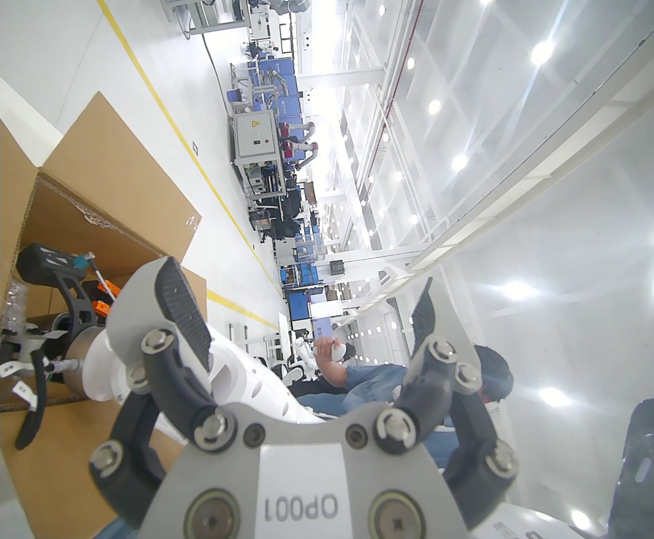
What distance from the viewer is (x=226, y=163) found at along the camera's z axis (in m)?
3.67

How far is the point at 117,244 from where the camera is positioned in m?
0.39

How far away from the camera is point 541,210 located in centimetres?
247.9

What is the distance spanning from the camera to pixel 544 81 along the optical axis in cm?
204.6

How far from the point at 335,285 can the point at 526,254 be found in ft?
14.91

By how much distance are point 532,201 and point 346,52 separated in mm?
5698

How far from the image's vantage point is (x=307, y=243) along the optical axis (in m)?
6.25

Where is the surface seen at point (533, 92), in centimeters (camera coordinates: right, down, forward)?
(219.4, -171.7, 219.5)

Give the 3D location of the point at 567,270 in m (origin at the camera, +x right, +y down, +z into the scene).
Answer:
(2.543, 0.048, 2.258)

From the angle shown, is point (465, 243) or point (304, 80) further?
point (304, 80)

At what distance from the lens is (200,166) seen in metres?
2.65

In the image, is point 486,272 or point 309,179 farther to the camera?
point 309,179

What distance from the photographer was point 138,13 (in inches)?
66.80

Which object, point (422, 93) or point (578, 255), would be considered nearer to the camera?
point (578, 255)

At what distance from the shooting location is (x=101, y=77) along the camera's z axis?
1319 mm

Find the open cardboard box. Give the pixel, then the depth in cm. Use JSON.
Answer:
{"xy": [117, 168], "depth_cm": 32.8}

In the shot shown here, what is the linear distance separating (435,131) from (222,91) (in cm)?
350.8

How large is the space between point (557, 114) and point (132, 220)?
3.27 metres
